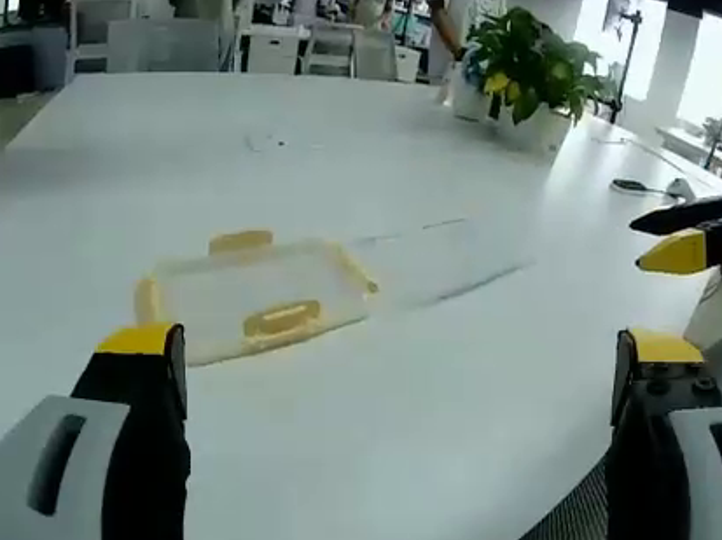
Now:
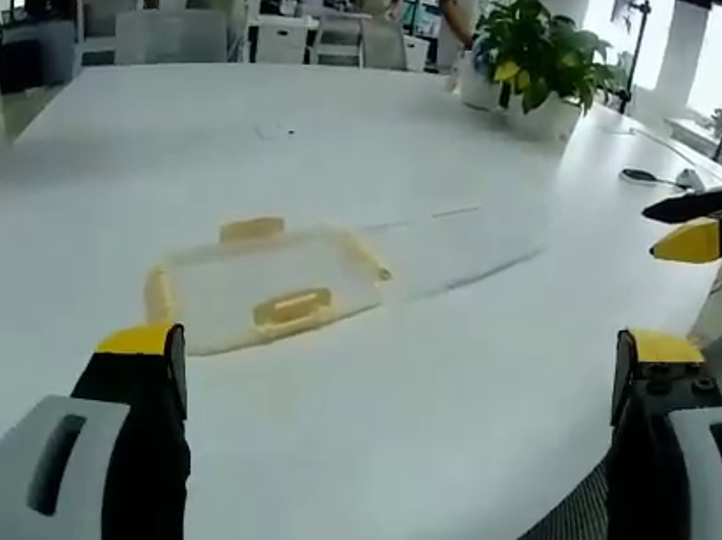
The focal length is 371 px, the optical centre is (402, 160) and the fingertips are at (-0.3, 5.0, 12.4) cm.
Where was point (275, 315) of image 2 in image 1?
[264, 327]
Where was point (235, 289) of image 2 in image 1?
[224, 300]
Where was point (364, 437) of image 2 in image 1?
[354, 446]
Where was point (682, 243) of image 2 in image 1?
[668, 255]
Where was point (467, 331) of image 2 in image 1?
[457, 342]
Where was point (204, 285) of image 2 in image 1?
[193, 296]
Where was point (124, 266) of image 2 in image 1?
[113, 275]
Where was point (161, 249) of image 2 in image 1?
[151, 259]
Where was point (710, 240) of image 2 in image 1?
[697, 251]
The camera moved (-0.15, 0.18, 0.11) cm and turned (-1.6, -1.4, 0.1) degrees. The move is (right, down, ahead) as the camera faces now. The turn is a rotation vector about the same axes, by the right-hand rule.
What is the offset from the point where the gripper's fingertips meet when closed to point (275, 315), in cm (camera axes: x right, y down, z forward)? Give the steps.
Match in image 1: (264, 327)
Lens distortion: too large to triangulate
Estimated depth ≈ 22.7 cm
Right of the camera ≈ -8.7 cm
Down from the camera ≈ 10.6 cm
From the fingertips = (right, down, depth) − fingertips = (-8.7, 10.6, 22.7) − (-0.3, 5.0, 12.4) = (-8.4, 5.6, 10.3) cm
Between the fingers? no
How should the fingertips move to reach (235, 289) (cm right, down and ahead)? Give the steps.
Match in image 1: (224, 300)
Lens distortion: too large to triangulate
Estimated depth ≈ 26.3 cm
Right of the camera ≈ -13.4 cm
Down from the camera ≈ 10.3 cm
From the fingertips = (right, down, depth) − fingertips = (-13.4, 10.3, 26.3) − (-0.3, 5.0, 12.4) = (-13.1, 5.3, 13.9) cm
Between the fingers? no
